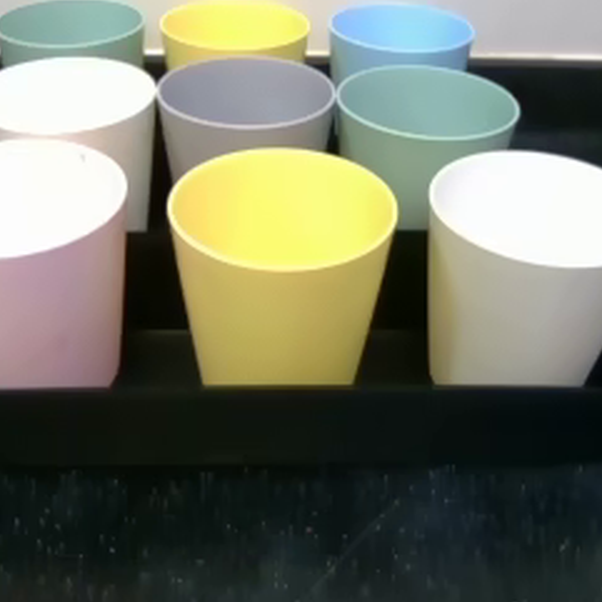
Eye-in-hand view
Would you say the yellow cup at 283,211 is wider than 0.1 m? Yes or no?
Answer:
no
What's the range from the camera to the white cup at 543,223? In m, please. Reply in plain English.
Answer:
Looking through the camera, the white cup at 543,223 is about 0.310 m away.
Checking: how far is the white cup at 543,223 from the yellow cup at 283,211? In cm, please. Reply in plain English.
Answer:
The distance of the white cup at 543,223 from the yellow cup at 283,211 is about 10.0 cm.
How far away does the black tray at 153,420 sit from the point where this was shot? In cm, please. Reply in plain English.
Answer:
The distance from the camera to the black tray at 153,420 is 28.1 cm.
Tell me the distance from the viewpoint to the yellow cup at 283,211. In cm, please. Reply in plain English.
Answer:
The distance from the camera to the yellow cup at 283,211 is 31.3 cm.
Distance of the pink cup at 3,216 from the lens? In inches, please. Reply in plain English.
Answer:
The distance between the lens and the pink cup at 3,216 is 11.7 in.
